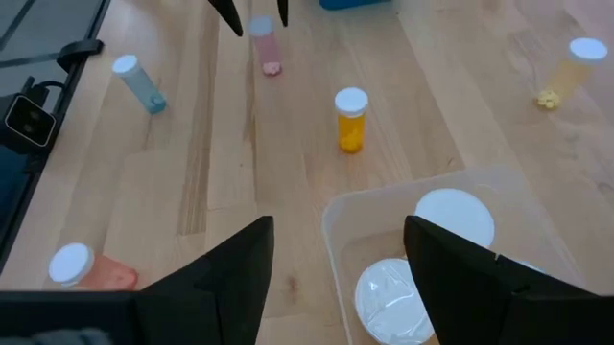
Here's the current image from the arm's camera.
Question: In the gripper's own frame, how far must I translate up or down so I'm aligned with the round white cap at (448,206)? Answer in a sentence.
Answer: In gripper coordinates, the vertical correction needed to align with the round white cap at (448,206) is 2.8 cm down.

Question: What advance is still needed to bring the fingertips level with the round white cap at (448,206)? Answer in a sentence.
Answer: The gripper's remaining advance to be level with the round white cap at (448,206) is 7.1 cm.

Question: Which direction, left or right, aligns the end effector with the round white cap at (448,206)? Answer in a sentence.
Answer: Horizontally, the round white cap at (448,206) is offset from the gripper to the right.

